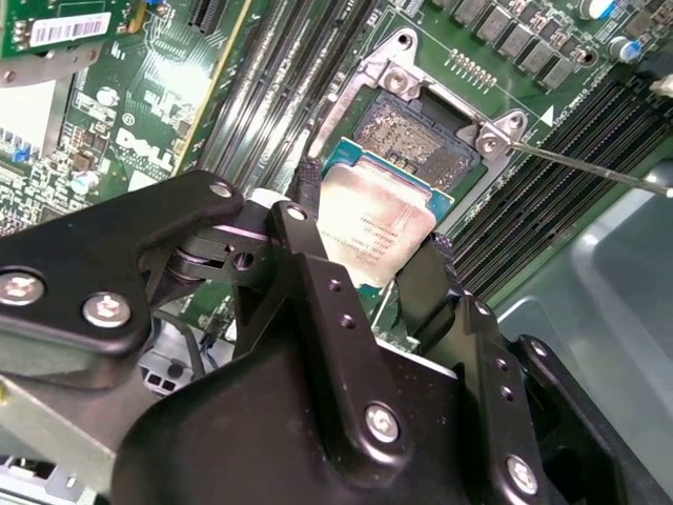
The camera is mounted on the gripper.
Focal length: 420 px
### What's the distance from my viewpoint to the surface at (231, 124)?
17.4 cm

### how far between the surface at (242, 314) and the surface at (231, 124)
10.0 cm

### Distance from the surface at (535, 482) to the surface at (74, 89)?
20.7 cm

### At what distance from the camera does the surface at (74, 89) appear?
17.4 cm

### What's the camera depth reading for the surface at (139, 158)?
18.9 cm

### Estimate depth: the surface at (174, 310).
24.1 cm

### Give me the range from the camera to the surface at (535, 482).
6.6 cm

